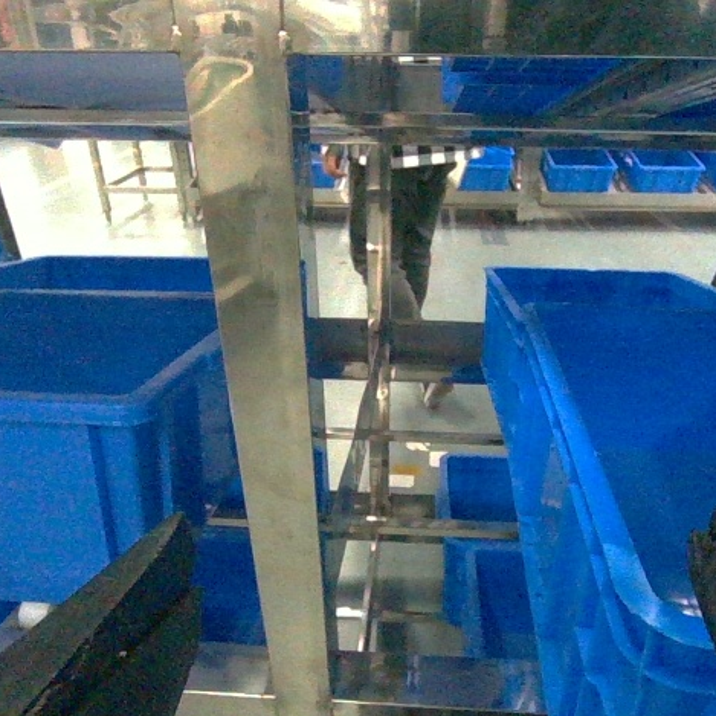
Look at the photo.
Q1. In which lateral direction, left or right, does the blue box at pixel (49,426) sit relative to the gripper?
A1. left

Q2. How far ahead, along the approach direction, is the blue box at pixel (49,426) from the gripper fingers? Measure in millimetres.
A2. 261

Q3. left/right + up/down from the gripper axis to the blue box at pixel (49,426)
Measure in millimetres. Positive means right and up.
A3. [-237, -162]

